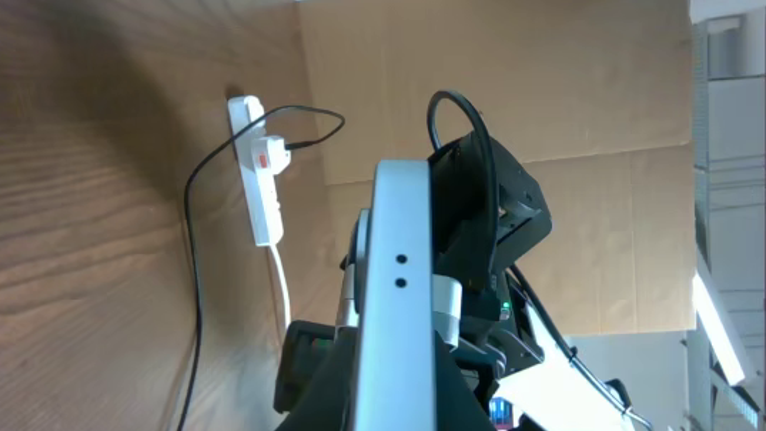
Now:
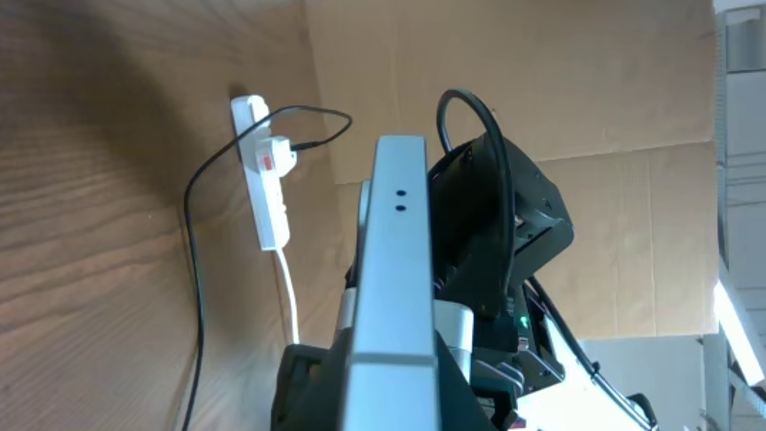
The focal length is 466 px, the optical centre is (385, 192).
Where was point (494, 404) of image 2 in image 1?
[478, 376]
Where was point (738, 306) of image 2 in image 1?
[719, 306]
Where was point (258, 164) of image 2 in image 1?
[254, 162]
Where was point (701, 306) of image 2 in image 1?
[679, 302]
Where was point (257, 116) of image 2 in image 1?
[253, 116]
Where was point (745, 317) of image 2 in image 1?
[726, 318]
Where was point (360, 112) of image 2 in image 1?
[351, 111]
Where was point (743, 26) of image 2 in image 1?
[724, 35]
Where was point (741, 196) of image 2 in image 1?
[722, 200]
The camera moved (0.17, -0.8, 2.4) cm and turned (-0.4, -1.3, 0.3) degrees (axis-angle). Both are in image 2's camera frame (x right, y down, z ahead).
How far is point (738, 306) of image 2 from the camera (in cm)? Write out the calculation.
In image 1: (719, 306)
Lens distortion: small
Corrected for the turn = (719, 306) rotated by (0.4, 1.3, -0.3) degrees = (735, 303)
Shift in x = 735 - 738 = -3 px, too small to triangulate
Depth: about 288.6 cm
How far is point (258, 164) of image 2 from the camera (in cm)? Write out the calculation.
In image 1: (254, 162)
Lens distortion: small
Corrected for the turn = (254, 162) rotated by (0.4, 1.3, -0.3) degrees = (265, 160)
Shift in x = 265 - 258 = 7 px, too small to triangulate
Depth: about 58.9 cm
